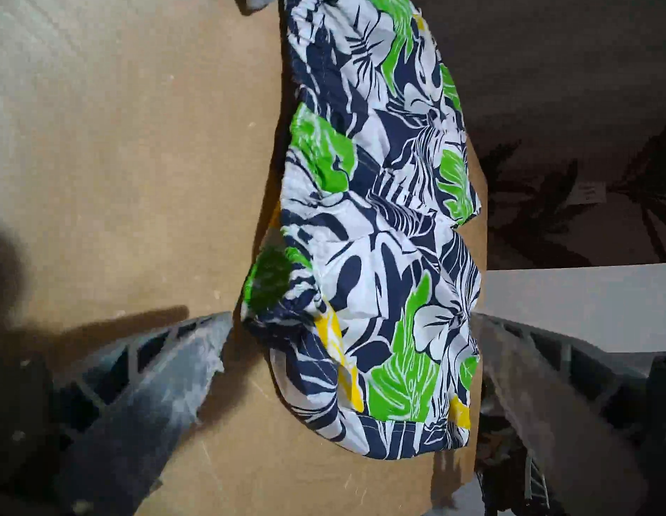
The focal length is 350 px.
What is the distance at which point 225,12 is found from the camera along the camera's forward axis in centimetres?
16.2

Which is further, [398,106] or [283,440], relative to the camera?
[398,106]

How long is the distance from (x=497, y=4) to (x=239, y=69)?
0.967 meters

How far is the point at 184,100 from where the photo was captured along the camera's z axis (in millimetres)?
147

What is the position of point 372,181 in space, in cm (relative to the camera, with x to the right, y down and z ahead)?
(3.1, -5.9, 26.5)

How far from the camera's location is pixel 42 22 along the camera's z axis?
94 millimetres

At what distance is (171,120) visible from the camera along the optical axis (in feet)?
0.468

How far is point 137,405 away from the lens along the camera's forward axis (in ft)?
0.227

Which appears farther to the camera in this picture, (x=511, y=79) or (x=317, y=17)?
(x=511, y=79)

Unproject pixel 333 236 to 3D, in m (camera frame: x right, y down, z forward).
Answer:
(0.000, -0.012, 0.201)

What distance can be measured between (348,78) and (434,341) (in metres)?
0.268

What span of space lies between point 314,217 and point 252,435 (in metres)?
0.118

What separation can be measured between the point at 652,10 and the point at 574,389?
118.8 centimetres

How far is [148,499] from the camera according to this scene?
0.424ft

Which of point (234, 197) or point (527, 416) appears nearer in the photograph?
point (527, 416)

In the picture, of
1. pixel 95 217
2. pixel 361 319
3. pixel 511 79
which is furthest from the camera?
pixel 511 79

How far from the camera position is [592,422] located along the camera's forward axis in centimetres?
5.7

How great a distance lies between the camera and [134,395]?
0.068 metres

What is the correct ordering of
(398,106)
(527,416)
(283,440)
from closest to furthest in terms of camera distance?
(527,416) → (283,440) → (398,106)

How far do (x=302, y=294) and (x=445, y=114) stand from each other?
354 mm

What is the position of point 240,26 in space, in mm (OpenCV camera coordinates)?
(-52, -125, 171)

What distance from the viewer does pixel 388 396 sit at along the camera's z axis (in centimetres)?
27.3

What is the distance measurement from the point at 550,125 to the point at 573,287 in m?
0.704
